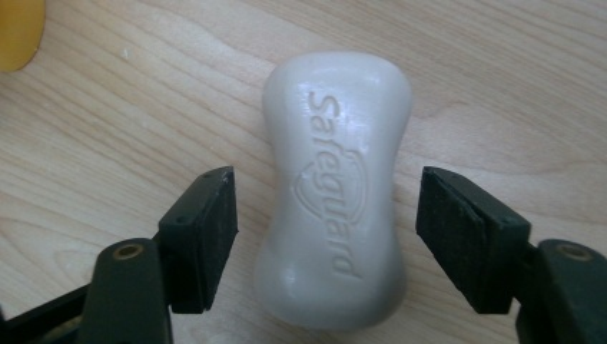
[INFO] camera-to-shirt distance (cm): shirt not visible
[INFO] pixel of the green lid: not in this picture
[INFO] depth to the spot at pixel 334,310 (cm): 9.5
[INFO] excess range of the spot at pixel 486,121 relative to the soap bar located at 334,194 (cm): 2.7
